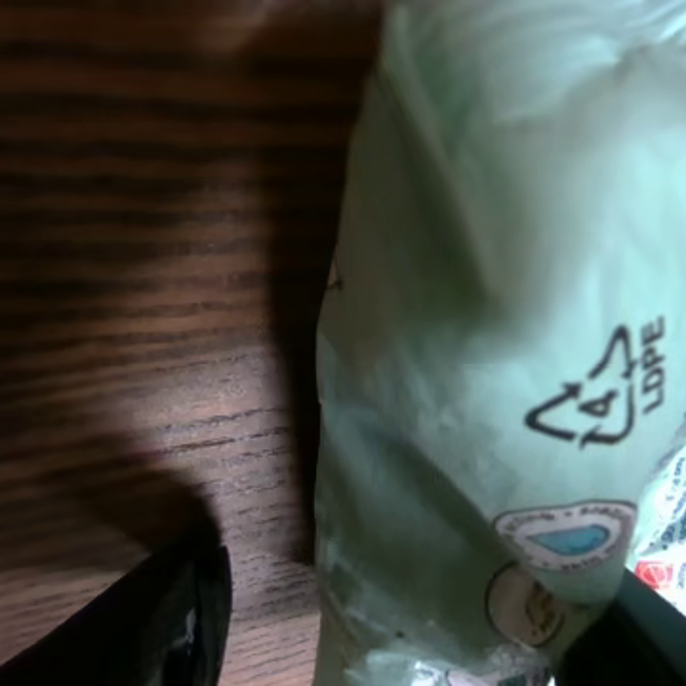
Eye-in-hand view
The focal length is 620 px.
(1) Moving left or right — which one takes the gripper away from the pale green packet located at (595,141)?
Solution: Left.
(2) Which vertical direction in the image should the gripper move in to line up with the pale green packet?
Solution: Up.
